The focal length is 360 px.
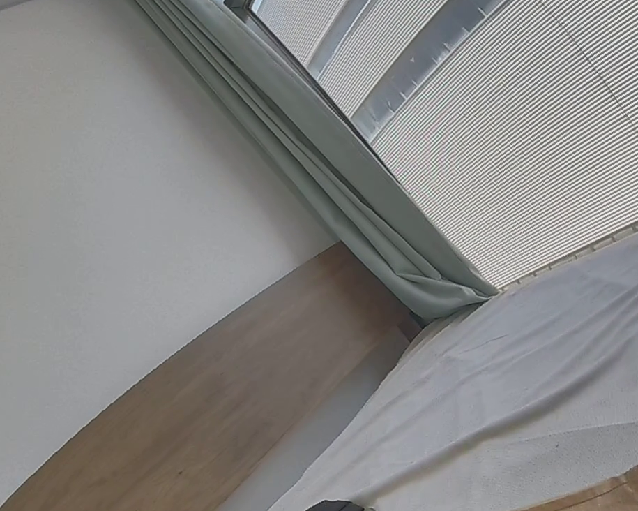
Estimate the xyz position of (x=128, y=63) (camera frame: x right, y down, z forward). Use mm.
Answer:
(-844, -855, 1521)

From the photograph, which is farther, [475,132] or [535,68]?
[475,132]

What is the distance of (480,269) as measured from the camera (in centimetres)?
117.7

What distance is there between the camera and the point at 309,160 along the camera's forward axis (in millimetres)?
1318

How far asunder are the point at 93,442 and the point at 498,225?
4.336 feet

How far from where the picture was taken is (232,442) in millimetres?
918

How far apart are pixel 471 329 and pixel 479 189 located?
0.453 m

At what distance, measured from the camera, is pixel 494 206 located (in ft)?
3.536

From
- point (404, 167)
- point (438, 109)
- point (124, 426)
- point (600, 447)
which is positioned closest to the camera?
point (600, 447)

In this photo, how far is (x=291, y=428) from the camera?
996 mm

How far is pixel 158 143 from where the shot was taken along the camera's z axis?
137.8cm

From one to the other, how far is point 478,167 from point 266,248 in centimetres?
75.9

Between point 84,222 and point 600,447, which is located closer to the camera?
point 600,447

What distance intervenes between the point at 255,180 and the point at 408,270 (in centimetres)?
68.1

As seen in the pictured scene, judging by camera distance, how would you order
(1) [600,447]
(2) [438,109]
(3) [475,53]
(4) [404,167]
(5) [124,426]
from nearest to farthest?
(1) [600,447] < (5) [124,426] < (3) [475,53] < (2) [438,109] < (4) [404,167]

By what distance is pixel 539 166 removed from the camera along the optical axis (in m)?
0.944

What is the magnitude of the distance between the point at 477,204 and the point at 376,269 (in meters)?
0.406

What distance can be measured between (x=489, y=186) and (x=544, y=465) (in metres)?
0.927

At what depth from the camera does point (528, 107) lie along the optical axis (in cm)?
91.1

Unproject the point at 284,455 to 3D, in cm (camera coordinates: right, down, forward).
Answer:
(-12.3, 56.6, 96.0)

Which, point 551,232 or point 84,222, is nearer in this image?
point 551,232

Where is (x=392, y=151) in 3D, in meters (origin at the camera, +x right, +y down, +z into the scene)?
(0.243, -0.367, 1.264)

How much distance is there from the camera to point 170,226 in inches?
48.52
